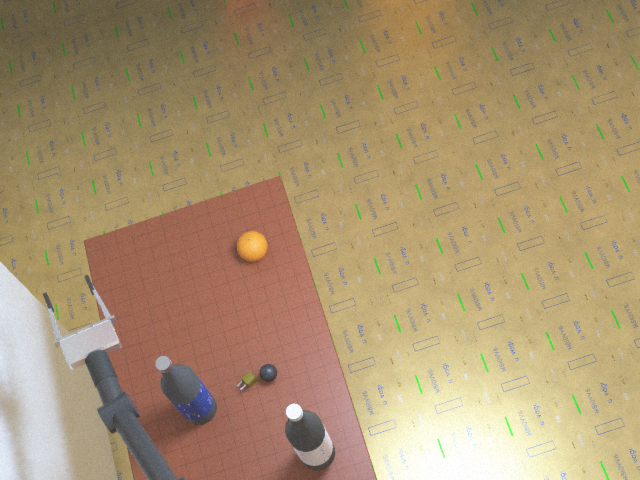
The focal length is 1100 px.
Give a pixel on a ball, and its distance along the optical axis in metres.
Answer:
(268, 372), 2.411 metres

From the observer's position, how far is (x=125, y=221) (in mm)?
3452

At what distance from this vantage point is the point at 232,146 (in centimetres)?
351.4

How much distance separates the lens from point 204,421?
2.408 metres

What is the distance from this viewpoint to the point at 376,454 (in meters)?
3.007

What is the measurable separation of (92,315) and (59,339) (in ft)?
3.649

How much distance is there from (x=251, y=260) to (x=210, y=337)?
0.659ft

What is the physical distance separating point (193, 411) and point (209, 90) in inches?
60.93

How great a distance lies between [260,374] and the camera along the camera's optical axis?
242.0cm

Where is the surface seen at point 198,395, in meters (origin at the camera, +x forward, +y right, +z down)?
(2.299, -0.254, 0.325)

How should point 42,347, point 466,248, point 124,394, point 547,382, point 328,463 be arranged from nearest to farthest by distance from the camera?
1. point 124,394
2. point 328,463
3. point 42,347
4. point 547,382
5. point 466,248

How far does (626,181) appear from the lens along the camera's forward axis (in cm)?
325.2

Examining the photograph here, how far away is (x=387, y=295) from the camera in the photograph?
320.8 centimetres

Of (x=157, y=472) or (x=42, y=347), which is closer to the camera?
(x=157, y=472)

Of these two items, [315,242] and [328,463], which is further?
[315,242]

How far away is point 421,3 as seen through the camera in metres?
3.647

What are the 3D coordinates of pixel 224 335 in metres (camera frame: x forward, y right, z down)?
(2.508, -0.218, 0.218)

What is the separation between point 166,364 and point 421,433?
1.064 metres
